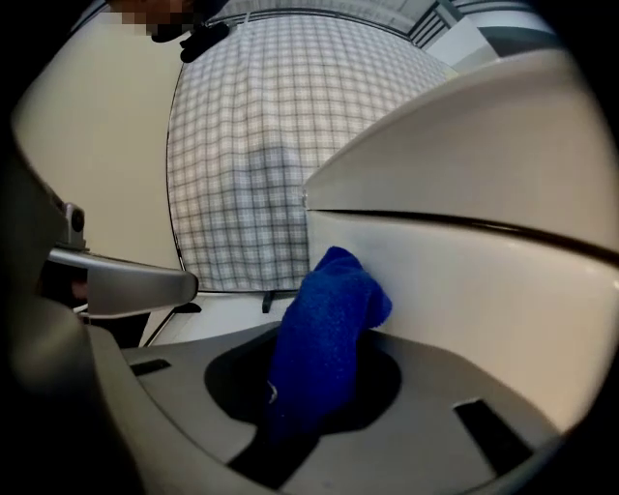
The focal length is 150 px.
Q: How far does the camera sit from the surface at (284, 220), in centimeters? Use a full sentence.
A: The estimated depth of the surface at (284, 220) from the camera is 58.7 centimeters.
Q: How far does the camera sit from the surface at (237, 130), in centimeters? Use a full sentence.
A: The estimated depth of the surface at (237, 130) from the camera is 49.1 centimeters.
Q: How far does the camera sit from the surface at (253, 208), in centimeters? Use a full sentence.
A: The estimated depth of the surface at (253, 208) from the camera is 57.5 centimeters.
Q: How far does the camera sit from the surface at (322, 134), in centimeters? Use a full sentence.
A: The estimated depth of the surface at (322, 134) from the camera is 51.6 centimeters.
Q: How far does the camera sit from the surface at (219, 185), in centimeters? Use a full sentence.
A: The estimated depth of the surface at (219, 185) from the camera is 53.9 centimeters.
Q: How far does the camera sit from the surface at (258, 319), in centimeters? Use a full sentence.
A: The estimated depth of the surface at (258, 319) from the camera is 53.4 centimeters.
